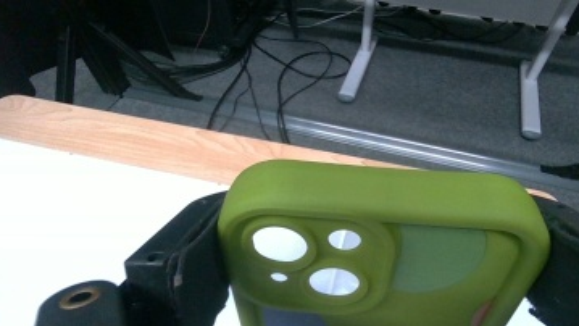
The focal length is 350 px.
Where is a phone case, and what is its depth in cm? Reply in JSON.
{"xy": [386, 259], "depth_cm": 7.6}
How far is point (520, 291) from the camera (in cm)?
8.0
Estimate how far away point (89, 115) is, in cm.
50.2
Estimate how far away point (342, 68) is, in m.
1.615
